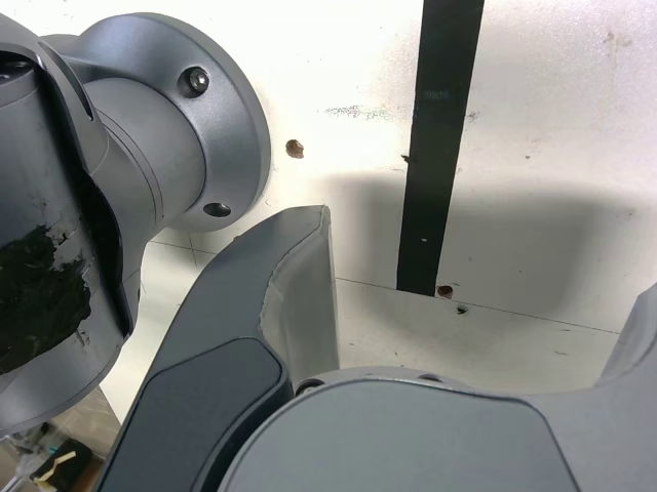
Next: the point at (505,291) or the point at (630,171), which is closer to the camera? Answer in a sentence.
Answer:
Of the point at (505,291) and the point at (630,171), the one in front from the camera's view is the point at (630,171).
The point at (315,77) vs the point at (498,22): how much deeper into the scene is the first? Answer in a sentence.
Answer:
Relative to the point at (498,22), the point at (315,77) is further back by 1.1 inches.
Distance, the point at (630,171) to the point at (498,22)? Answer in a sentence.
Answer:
Measured point to point, the point at (630,171) and the point at (498,22) are 2.9 inches apart.
